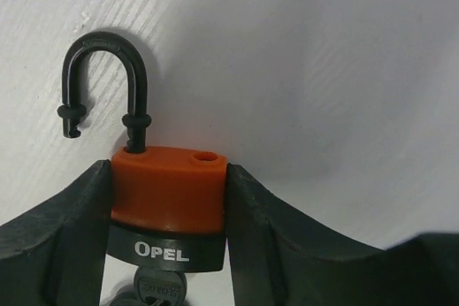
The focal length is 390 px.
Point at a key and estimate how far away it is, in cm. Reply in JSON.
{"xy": [158, 285], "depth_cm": 16.4}
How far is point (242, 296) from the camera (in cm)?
11.7
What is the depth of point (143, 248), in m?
0.138
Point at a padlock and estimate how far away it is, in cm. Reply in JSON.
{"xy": [166, 234], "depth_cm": 13.7}
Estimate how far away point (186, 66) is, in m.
0.138
